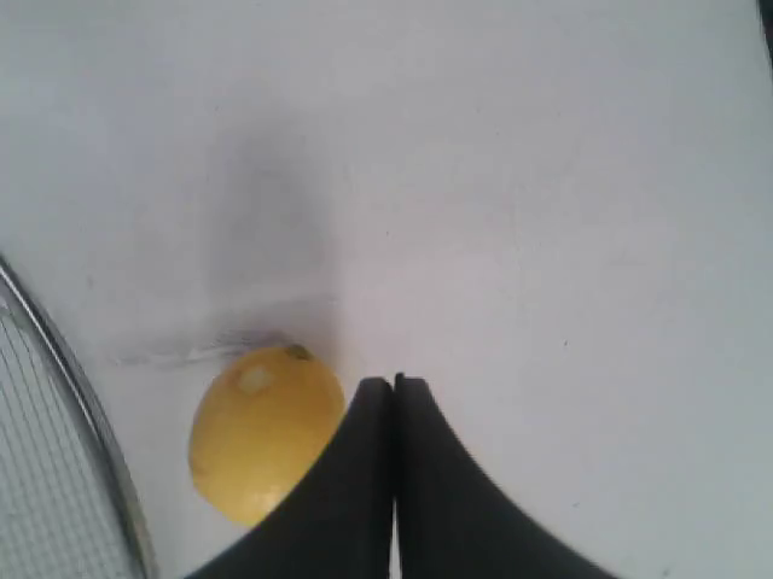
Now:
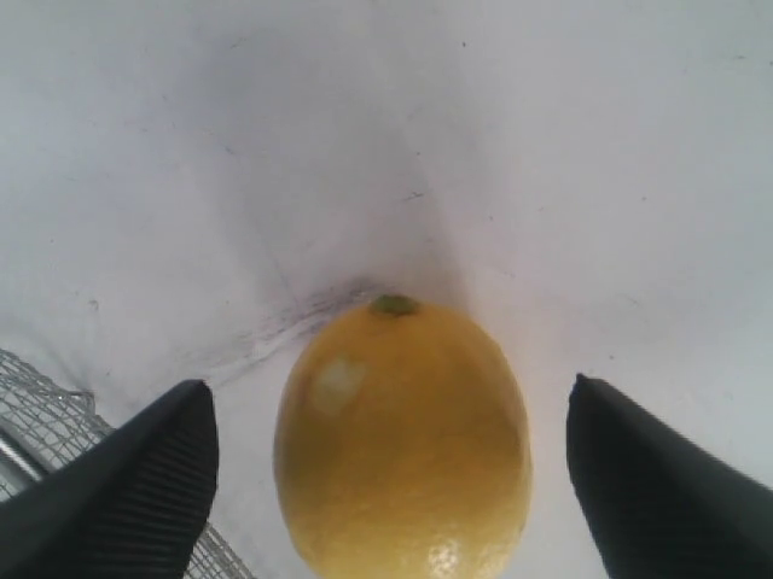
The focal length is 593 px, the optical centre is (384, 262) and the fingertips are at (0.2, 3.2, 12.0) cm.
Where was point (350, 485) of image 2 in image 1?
[245, 432]
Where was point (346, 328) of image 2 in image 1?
[268, 354]
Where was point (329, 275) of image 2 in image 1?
[259, 324]
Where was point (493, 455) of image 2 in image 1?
[320, 443]
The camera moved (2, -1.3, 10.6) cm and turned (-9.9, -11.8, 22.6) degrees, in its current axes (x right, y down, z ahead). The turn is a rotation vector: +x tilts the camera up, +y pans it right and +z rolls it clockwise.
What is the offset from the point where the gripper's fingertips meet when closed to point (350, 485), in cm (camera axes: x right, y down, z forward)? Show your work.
Same point in image 1: (245, 432)
Lens distortion: small
Corrected for the turn = (245, 432) rotated by (9.9, 11.8, -22.6) degrees = (422, 340)
Disparity in y = 340 - 485 = -145 px
Pixels from centre = 340 - 262 = 78 px
Depth = (focal length * move down - pixels from centre * move ahead) / disparity = (593 * (-1.3) - 78 * 10.6) / (-145) = (-770.9 - 826.8) / (-145) = -1597.7 / (-145) = 11.0 cm
Right of the camera = (x - centre x) * depth / focal length = (350 - 384) * 11.0 / 593 = -0.6 cm
Down from the camera = (y - centre y) * depth / focal length = (485 - 262) * 11.0 / 593 = 4.1 cm
From the fingertips = (right, down, depth) - fingertips = (-0.6, 4.1, 11.0) - (0.2, 3.2, 12.0) = (-0.8, 0.9, -1.0) cm
Between the fingers? yes
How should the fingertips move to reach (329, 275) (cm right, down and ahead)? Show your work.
Same point in image 1: (259, 324)
Lens distortion: small
Corrected for the turn = (259, 324) rotated by (9.9, 11.8, -22.6) degrees = (393, 242)
Disparity in x = 393 - 329 = 64 px
Pixels from centre = 393 - 384 = 9 px
Depth = (focal length * move right - pixels from centre * move ahead) / disparity = (593 * 2 - 9 * 10.6) / 64 = (1186 - 95.4) / 64 = 1090.6 / 64 = 17.0 cm
Right of the camera = (x - centre x) * depth / focal length = (329 - 384) * 17.0 / 593 = -1.6 cm
Down from the camera = (y - centre y) * depth / focal length = (275 - 262) * 17.0 / 593 = 0.4 cm
From the fingertips = (right, down, depth) - fingertips = (-1.6, 0.4, 17.0) - (0.2, 3.2, 12.0) = (-1.8, -2.8, 5.0) cm
Between the fingers? no
